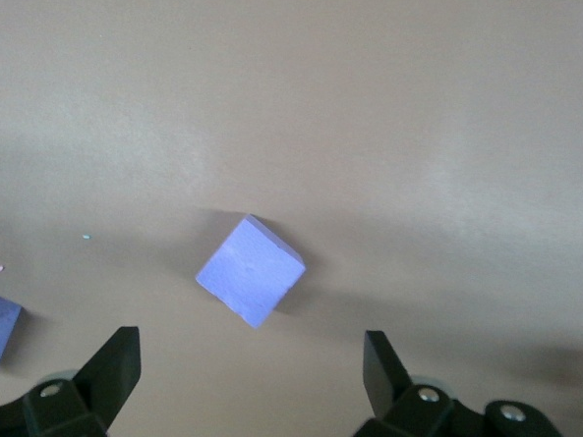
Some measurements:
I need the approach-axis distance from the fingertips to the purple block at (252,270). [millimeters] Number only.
114

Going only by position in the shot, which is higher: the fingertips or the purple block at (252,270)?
the purple block at (252,270)

